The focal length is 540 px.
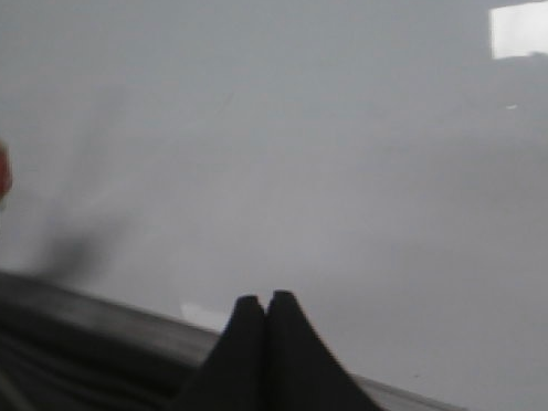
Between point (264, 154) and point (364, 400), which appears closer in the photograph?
point (364, 400)

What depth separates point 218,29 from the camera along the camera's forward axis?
0.309 meters

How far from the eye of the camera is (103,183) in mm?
347

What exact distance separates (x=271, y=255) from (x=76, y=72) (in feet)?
0.672

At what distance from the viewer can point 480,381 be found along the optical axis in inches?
8.91

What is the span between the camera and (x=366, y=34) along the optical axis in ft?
0.848

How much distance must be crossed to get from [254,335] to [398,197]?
0.549ft

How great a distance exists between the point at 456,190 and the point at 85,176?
23.7 centimetres

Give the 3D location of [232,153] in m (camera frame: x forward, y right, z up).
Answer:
(0.297, -0.023, 0.029)

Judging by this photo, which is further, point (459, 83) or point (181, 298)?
point (181, 298)

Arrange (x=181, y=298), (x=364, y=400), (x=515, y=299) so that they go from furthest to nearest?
(x=181, y=298) > (x=515, y=299) > (x=364, y=400)

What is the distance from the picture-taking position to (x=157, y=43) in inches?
13.24

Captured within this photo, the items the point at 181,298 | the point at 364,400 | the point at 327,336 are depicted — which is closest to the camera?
the point at 364,400

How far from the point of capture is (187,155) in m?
0.314

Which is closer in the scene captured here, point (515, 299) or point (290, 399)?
point (290, 399)

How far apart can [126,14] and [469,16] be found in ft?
0.729

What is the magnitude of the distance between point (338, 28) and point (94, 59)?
7.29 inches

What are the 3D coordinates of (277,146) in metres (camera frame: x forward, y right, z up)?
(0.282, 0.002, 0.031)

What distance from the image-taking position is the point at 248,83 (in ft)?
0.967

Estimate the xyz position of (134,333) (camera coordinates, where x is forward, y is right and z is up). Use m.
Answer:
(0.306, -0.078, -0.071)

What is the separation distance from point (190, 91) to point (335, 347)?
167 millimetres

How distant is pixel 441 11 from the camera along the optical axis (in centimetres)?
24.0

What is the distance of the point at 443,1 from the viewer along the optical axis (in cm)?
24.0
